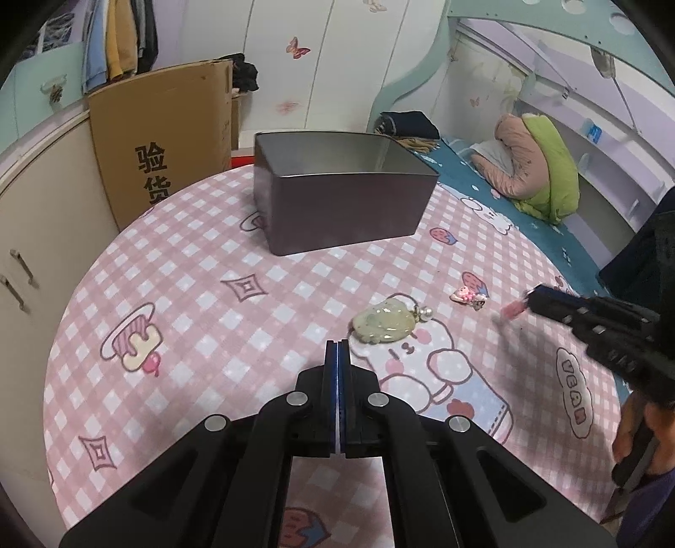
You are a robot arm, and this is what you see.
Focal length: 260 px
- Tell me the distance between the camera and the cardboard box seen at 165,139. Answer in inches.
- 22.0 inches
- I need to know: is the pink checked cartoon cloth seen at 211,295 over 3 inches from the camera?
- yes
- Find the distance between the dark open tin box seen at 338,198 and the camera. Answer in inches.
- 7.0 inches
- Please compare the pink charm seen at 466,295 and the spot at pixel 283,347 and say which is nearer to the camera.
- the spot at pixel 283,347
